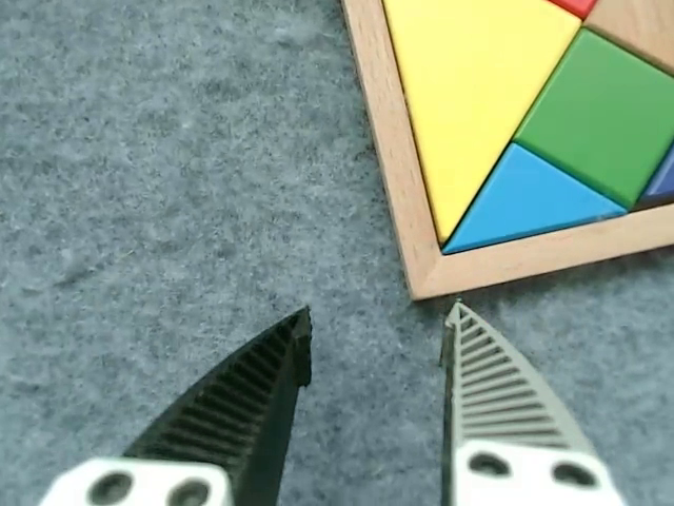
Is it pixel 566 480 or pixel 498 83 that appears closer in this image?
pixel 566 480

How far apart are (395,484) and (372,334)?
41 millimetres

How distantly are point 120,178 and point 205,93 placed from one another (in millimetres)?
36

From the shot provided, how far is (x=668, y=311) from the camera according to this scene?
12.8cm

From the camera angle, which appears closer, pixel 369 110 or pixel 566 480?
pixel 566 480

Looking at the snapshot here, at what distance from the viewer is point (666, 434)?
126 mm

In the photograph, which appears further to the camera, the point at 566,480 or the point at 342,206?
the point at 342,206

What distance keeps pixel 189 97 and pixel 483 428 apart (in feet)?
0.40

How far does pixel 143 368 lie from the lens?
139 millimetres

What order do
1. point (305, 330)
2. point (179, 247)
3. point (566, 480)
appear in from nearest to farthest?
point (566, 480)
point (305, 330)
point (179, 247)

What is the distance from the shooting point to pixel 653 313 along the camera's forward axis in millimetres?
128

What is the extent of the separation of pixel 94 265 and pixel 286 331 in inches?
2.61

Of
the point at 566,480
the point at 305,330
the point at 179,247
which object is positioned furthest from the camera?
the point at 179,247

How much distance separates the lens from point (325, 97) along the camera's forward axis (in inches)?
5.53

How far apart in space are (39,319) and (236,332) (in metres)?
0.06

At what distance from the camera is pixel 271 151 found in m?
0.14

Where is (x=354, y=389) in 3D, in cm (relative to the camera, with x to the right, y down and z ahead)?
(0.5, 3.9, 13.4)

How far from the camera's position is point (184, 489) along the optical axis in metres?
0.07

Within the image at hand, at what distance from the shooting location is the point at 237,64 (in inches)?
5.64

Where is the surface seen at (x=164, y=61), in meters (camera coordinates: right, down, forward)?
(-0.052, -0.058, 0.145)

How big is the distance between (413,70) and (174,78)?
0.235 ft

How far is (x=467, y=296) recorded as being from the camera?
0.435 ft

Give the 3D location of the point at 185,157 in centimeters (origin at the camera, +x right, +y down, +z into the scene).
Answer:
(-4.5, -2.8, 14.3)
